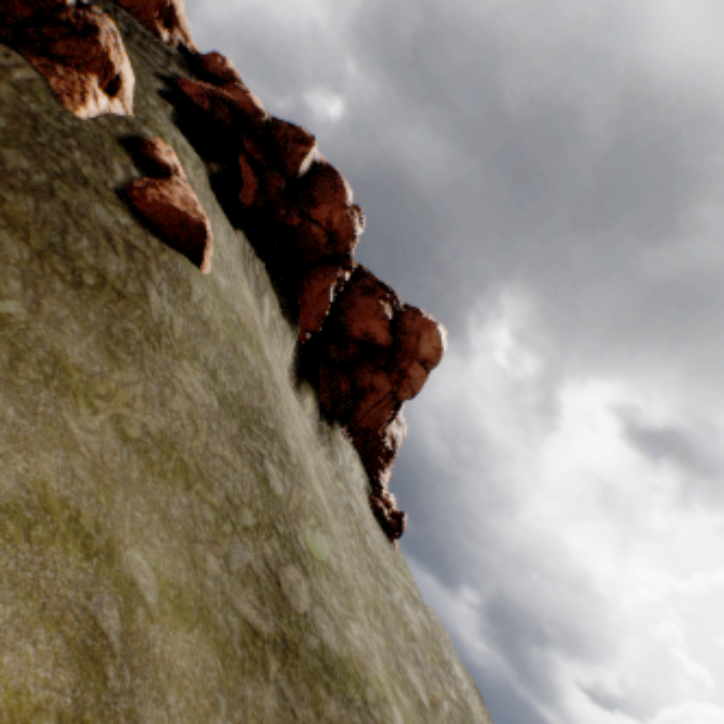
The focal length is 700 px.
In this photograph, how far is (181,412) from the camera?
15742 millimetres

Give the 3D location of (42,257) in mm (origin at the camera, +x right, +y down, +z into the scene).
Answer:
(-6559, -2101, 13771)

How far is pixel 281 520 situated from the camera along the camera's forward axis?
18.1 meters

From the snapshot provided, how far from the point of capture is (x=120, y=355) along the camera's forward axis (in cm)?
1438

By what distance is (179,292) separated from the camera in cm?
1790

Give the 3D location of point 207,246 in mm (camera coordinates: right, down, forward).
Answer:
(-4422, -3173, 19442)

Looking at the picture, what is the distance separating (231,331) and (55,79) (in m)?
8.73

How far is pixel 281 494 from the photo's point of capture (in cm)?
1884

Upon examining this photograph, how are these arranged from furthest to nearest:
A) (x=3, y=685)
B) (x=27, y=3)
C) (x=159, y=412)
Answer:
1. (x=27, y=3)
2. (x=159, y=412)
3. (x=3, y=685)

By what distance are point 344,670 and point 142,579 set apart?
283 inches

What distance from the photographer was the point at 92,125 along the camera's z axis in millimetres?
19715

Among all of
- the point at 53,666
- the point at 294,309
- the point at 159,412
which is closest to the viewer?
the point at 53,666

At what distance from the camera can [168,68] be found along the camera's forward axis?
29.1m

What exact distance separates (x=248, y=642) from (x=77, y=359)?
680 cm

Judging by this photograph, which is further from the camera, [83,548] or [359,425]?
[359,425]

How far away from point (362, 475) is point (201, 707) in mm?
26311

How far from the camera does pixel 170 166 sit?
69.0ft

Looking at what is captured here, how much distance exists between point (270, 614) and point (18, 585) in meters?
7.62

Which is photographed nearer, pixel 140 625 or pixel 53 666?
pixel 53 666

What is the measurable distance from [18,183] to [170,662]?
10.5 meters

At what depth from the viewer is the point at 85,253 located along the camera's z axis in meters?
15.2

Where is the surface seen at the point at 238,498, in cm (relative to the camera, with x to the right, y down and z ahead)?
(-312, 340, 1667)

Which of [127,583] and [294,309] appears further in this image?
[294,309]
